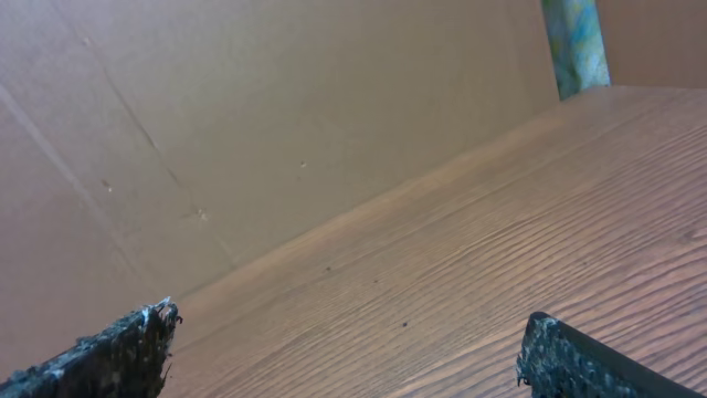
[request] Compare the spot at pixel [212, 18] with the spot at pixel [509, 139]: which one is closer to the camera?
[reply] the spot at pixel [212, 18]
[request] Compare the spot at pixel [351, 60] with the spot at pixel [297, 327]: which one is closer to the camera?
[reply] the spot at pixel [297, 327]
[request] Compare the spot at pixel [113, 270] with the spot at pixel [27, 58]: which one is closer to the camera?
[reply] the spot at pixel [27, 58]
